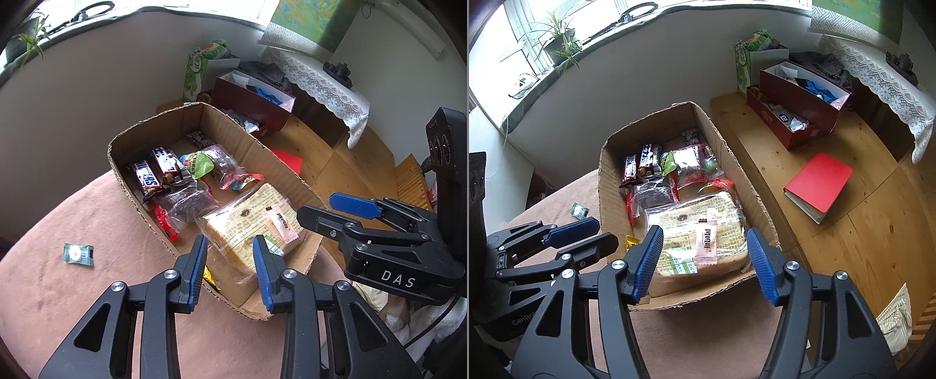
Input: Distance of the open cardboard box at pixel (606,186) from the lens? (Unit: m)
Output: 0.230 m
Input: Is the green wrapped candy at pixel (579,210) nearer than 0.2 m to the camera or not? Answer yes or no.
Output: no
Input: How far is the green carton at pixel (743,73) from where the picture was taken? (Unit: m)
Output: 0.630 m
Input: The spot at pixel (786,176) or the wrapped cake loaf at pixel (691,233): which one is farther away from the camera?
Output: the spot at pixel (786,176)
